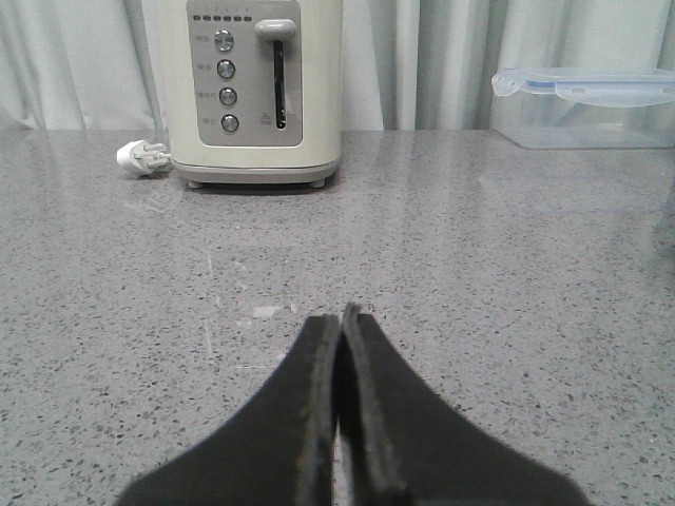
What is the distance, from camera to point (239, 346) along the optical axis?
0.252 metres

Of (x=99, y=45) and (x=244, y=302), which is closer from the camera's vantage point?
(x=244, y=302)

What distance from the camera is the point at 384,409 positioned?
0.077 metres

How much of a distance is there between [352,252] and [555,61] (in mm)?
515

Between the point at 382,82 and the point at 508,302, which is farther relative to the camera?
the point at 382,82

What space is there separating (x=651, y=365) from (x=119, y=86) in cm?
62.2

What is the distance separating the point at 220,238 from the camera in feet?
1.197

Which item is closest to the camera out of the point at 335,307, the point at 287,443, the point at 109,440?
the point at 287,443

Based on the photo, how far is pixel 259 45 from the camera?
0.388 meters

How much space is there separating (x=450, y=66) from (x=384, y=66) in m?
0.089

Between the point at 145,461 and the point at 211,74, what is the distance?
0.291 m

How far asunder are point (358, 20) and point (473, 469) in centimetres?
63.6

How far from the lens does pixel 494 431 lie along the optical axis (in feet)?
0.672

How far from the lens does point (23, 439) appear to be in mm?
198

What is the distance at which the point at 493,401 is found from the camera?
220mm

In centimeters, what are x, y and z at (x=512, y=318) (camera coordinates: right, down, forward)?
(9.3, 4.8, 27.7)

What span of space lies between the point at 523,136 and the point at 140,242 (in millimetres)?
439

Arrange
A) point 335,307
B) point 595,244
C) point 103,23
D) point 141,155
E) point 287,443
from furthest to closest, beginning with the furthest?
1. point 103,23
2. point 141,155
3. point 595,244
4. point 335,307
5. point 287,443

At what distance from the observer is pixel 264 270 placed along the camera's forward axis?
32.3 cm

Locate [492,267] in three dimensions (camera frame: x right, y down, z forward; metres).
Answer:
(0.098, 0.024, 0.331)

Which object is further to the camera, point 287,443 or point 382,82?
point 382,82

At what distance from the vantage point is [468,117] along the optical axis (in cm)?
71.4

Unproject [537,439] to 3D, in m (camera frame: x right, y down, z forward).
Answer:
(0.077, 0.081, 0.202)
